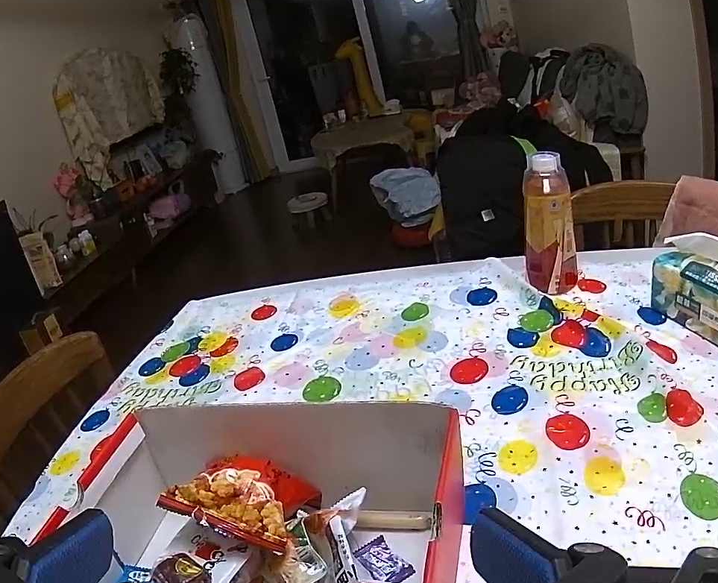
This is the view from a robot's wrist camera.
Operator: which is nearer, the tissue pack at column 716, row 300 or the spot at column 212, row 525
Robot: spot at column 212, row 525
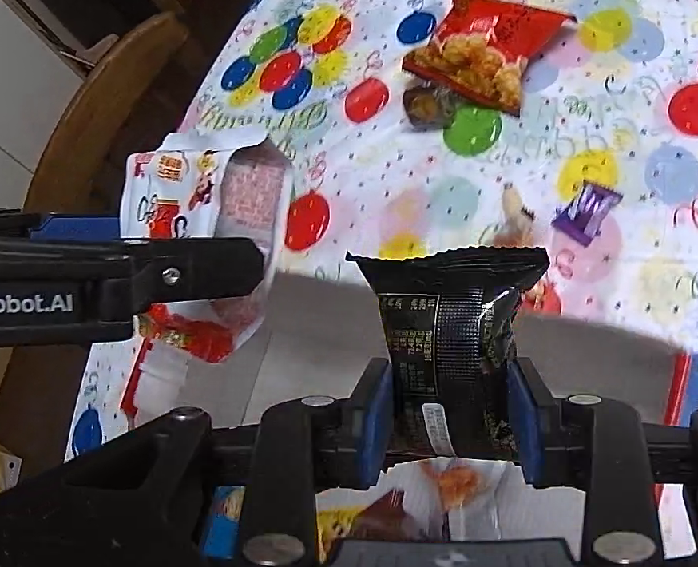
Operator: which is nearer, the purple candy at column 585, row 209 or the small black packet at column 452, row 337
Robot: small black packet
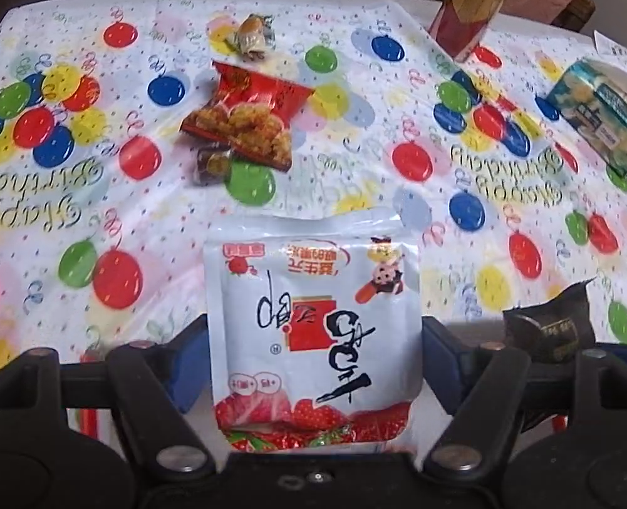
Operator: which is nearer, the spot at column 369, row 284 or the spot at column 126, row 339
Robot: spot at column 369, row 284
